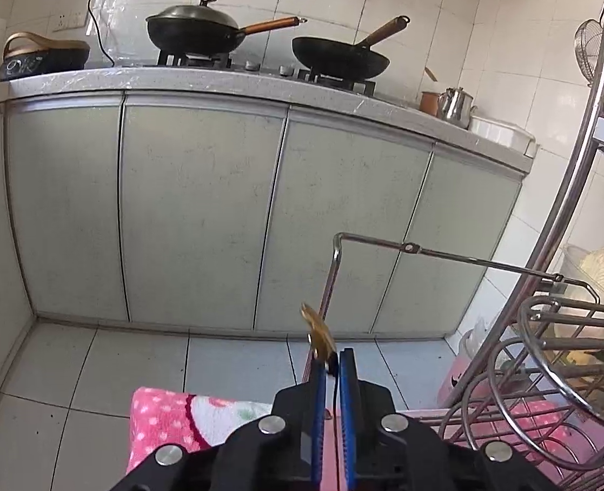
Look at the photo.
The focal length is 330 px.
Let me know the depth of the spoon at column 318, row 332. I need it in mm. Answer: approx. 120mm
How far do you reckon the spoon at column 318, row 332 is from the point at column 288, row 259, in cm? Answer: approx. 81cm
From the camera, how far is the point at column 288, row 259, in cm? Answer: approx. 93cm
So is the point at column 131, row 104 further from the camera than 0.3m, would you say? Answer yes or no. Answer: yes
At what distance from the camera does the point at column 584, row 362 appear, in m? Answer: approx. 0.35m
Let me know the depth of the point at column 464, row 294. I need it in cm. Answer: approx. 112cm
